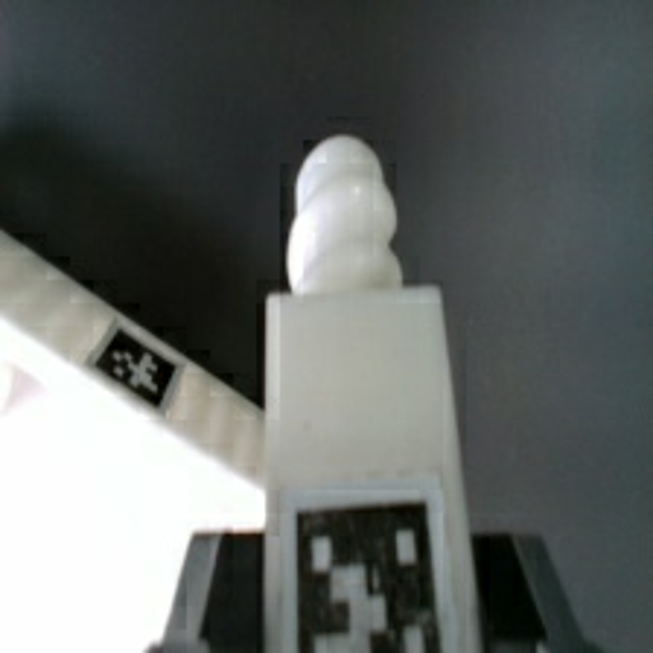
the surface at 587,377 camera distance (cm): 17.5
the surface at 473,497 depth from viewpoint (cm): 18.1
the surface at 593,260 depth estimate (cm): 16.7
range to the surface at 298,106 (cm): 15.3
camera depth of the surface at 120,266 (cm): 15.9
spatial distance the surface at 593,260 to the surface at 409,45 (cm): 8.1
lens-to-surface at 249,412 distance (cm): 16.5
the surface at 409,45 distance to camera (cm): 15.2
